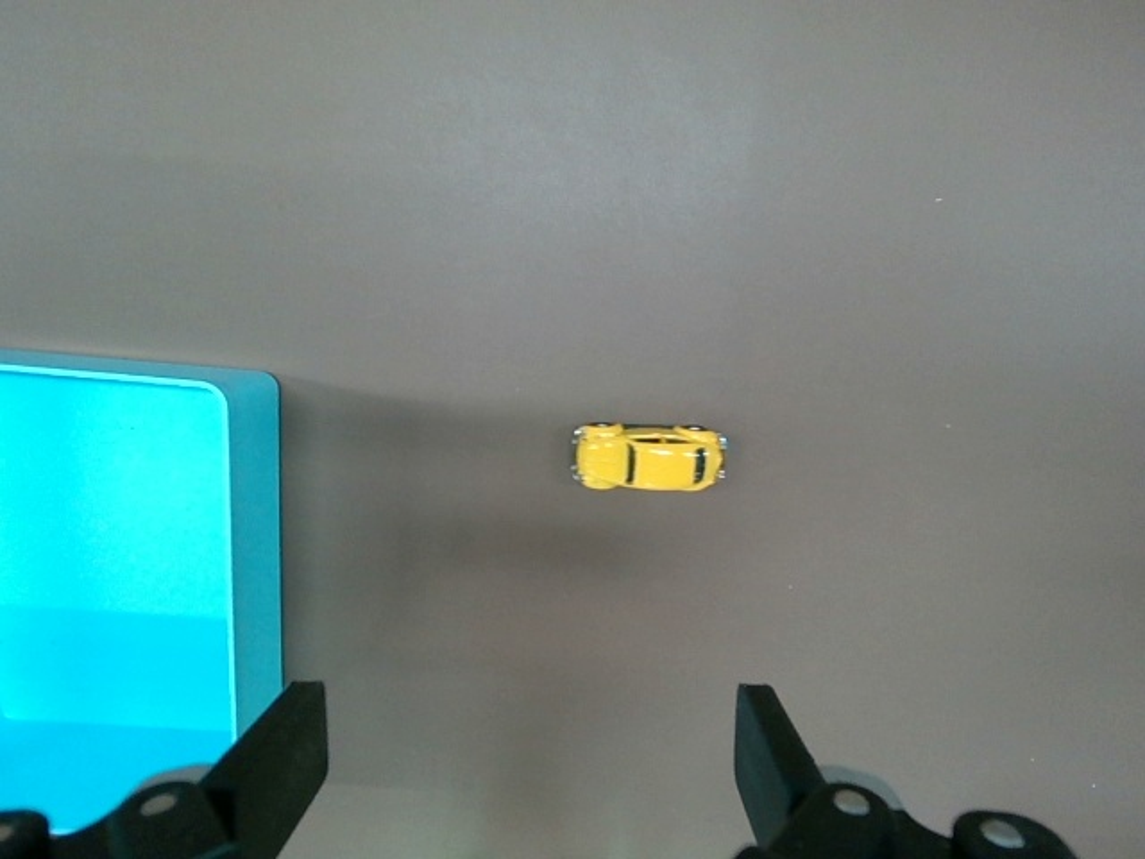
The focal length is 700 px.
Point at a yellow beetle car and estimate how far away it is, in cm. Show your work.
Location: (652, 459)
Endpoints: (572, 455), (724, 460)
Apparent size = sqrt((724 - 572)^2 + (460 - 455)^2) = 152 px
Actual size ≈ 10.4 cm
Depth = focal length * actual size / apparent size = 700 * 10.4 / 152 = 47.9 cm
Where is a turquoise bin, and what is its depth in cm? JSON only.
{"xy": [251, 539], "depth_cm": 45.9}
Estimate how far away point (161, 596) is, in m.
0.537
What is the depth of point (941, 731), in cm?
58.3
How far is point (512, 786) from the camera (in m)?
0.585
